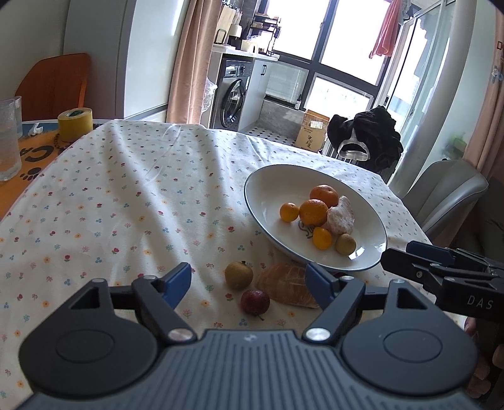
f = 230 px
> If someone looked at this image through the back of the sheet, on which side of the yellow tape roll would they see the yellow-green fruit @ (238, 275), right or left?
left
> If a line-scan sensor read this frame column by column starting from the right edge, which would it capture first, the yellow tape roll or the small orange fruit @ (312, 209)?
the small orange fruit
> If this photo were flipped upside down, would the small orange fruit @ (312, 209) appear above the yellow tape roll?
yes
